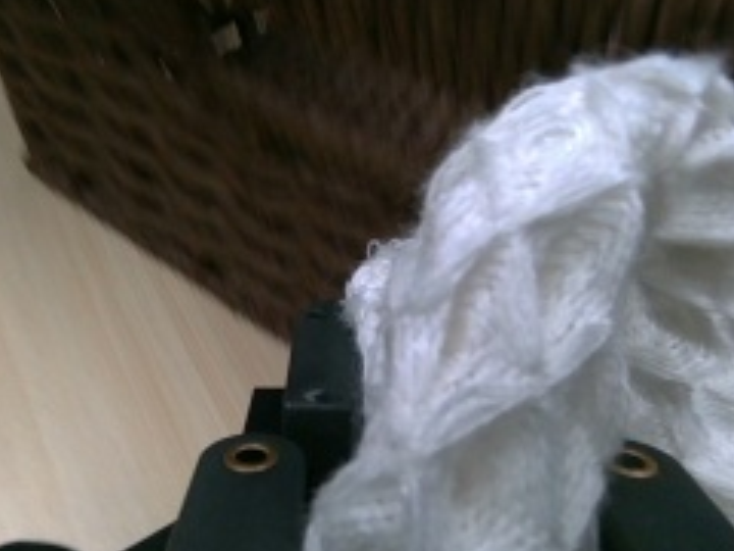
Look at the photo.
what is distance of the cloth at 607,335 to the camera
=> About 6.6 cm from the camera.
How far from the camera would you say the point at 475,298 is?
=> 6.4 cm or so.
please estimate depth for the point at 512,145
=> Somewhere near 6.9 cm.
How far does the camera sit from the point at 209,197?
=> It's about 16.5 cm away.
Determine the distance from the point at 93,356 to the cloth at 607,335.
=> Around 14.7 cm, point to point.
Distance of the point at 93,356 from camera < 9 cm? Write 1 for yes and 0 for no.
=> 0
